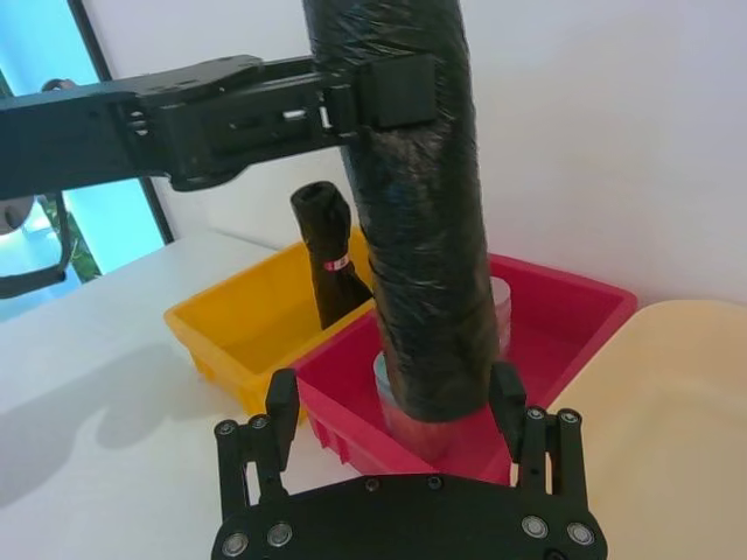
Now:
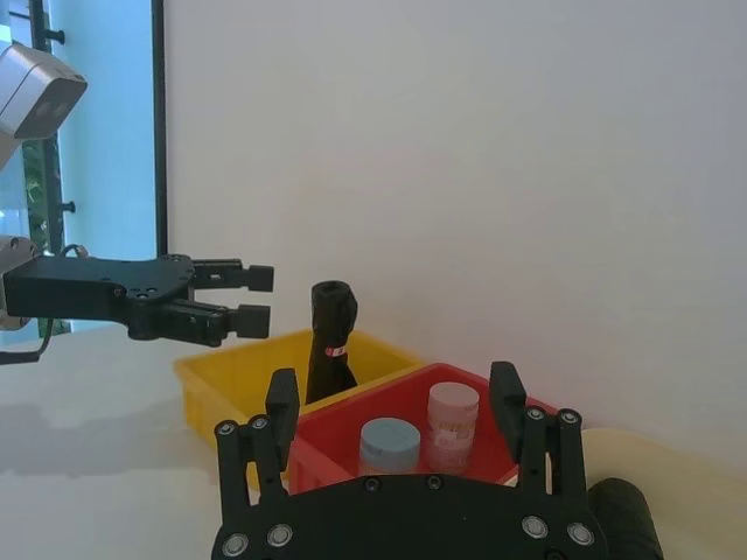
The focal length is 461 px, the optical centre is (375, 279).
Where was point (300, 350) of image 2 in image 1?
[301, 266]
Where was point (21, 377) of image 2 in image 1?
[29, 352]
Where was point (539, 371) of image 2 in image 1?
[581, 241]
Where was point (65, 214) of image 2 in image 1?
hidden
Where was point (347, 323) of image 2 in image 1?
[341, 231]
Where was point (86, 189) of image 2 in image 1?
hidden
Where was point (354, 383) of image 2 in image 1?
[368, 293]
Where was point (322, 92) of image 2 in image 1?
out of view
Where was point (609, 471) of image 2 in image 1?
[678, 348]
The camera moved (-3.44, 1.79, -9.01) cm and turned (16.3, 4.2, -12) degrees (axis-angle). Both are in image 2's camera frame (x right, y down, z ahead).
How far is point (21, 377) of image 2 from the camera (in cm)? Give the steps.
In image 1: (29, 352)
Lens distortion: small
Without the rotation = (29, 352) rotated by (-16.3, -4.2, 12) degrees = (-78, 414)
Disparity in x = -78 - 21 = -99 px
Pixels from centre = -78 - 375 = -453 px
Depth = (focal length · move right - pixels from centre · move ahead) / disparity = (461 · (-3.44) - (-453) · (-9.01)) / (-99) = (-1585.84 - 4081.53) / (-99) = -5667.37 / (-99) = 57.2 cm
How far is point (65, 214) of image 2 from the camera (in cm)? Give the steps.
In image 1: hidden, so can't triangulate
Estimated depth ≈ 140.2 cm
